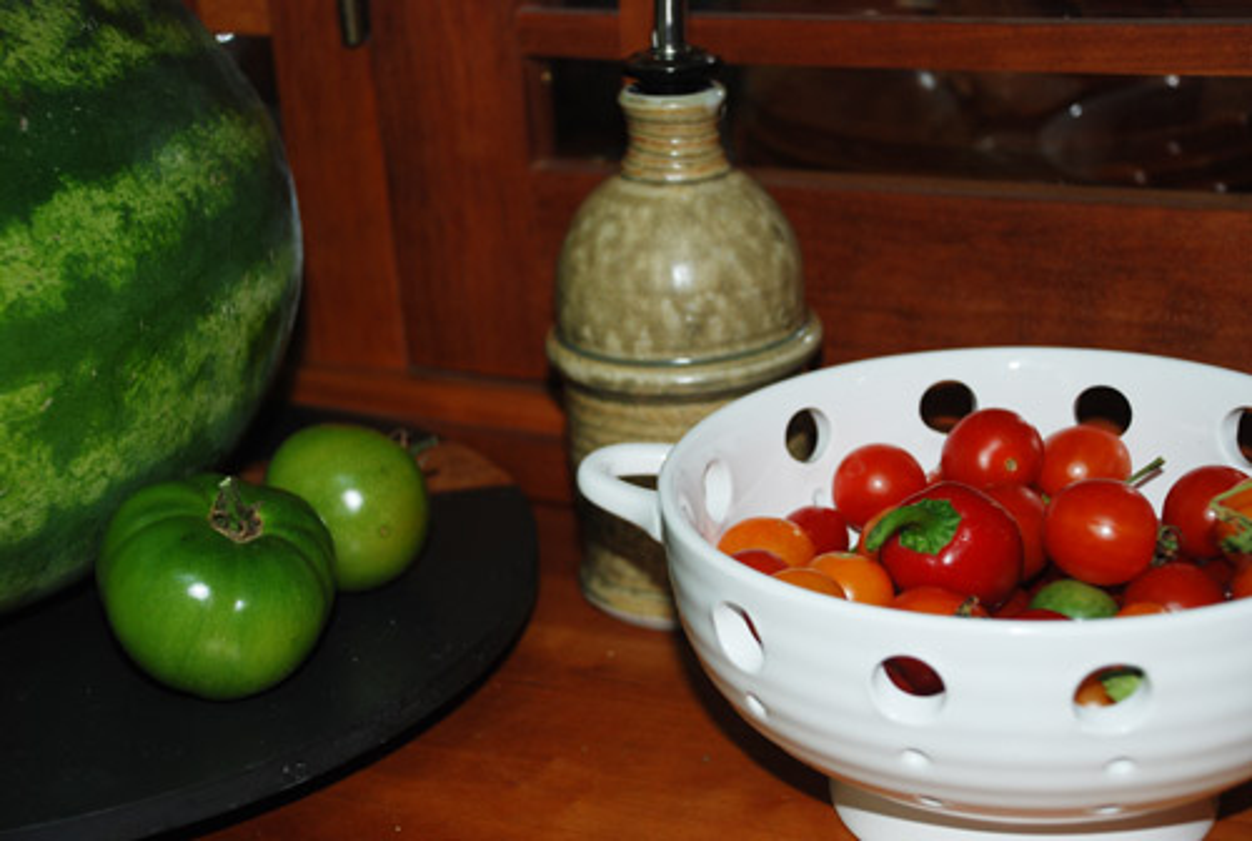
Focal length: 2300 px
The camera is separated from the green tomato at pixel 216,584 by 27.7 inches.
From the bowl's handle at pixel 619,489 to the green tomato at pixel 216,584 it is 5.0 inches.
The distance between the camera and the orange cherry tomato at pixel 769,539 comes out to 27.7 inches.
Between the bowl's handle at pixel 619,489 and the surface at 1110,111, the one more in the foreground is the bowl's handle at pixel 619,489.
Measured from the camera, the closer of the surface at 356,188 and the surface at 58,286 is the surface at 58,286.
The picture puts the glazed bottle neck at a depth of 30.0 inches.
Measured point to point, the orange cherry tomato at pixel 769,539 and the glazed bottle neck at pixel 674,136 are 5.8 inches apart.
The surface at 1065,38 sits 30.1 inches from the camera.
